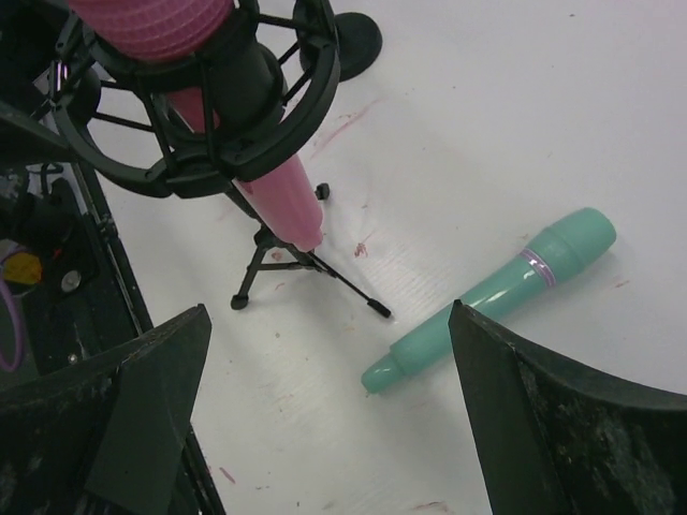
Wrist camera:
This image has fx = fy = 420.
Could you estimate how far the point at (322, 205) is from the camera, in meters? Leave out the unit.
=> 0.460
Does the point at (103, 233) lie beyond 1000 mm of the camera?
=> No
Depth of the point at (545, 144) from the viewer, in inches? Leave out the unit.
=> 16.2
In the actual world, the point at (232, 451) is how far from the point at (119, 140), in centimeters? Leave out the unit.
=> 47.9
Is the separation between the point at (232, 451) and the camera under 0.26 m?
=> No
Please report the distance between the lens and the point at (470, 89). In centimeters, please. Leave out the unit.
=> 46.3
